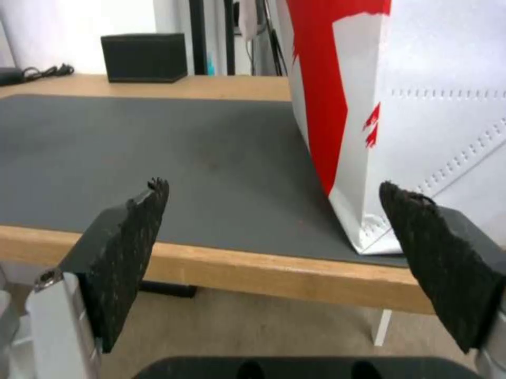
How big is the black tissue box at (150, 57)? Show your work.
Physical span ~ 22.8 cm
Endpoints: (104, 58), (186, 57)
Span in pixels = sqrt((186 - 104)**2 + (58 - 57)**2) = 82 px
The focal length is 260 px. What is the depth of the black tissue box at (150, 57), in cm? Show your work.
Depth = focal length * physical span / span in pixels = 260 * 22.8 / 82 = 72.3 cm
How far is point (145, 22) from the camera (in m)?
0.805
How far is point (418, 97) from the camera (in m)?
0.181
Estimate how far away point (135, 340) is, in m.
1.012
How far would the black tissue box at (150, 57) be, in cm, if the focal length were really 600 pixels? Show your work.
Depth = focal length * physical span / span in pixels = 600 * 22.8 / 82 = 166.8 cm
